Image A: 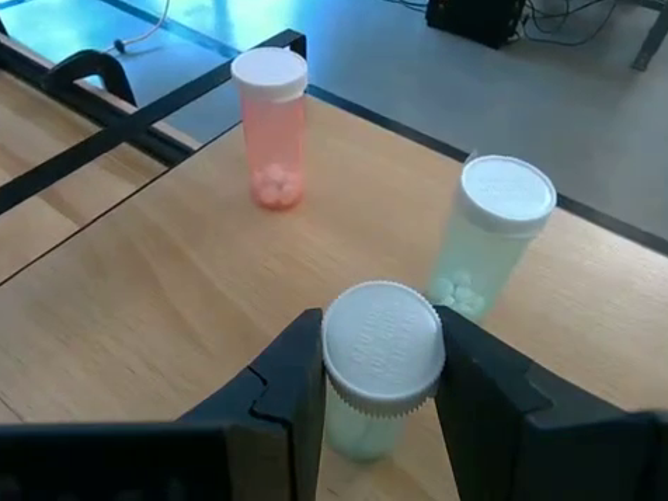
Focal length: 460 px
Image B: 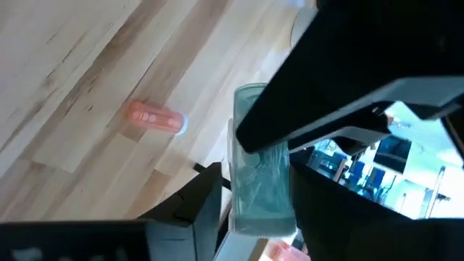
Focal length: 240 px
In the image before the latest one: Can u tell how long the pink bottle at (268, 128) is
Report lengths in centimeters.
6.6 centimeters

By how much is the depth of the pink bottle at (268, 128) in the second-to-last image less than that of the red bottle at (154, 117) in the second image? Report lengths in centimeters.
9.0 centimeters

